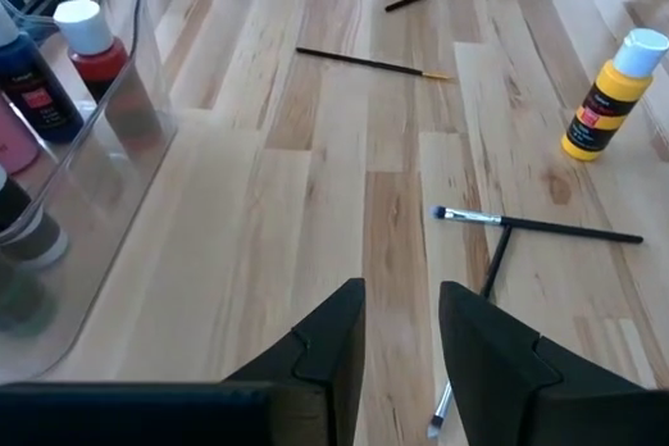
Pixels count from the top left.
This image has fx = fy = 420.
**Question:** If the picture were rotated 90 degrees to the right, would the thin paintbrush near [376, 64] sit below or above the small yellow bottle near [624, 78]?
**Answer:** above

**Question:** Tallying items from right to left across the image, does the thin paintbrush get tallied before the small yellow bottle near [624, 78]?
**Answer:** no

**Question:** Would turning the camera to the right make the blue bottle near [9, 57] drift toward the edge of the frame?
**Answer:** yes

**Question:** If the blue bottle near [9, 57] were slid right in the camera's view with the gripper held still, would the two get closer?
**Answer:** yes

